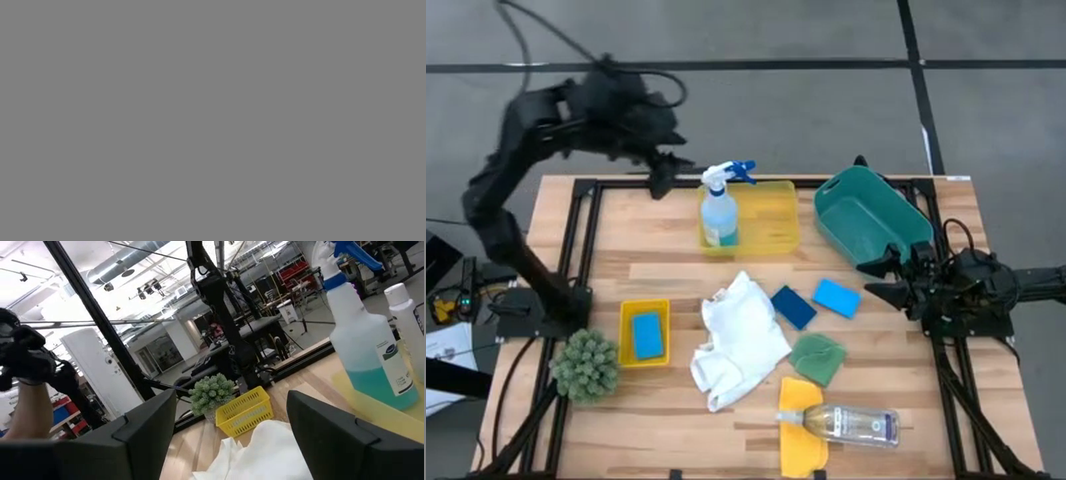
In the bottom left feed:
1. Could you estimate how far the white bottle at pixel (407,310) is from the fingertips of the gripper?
405 mm from the fingertips.
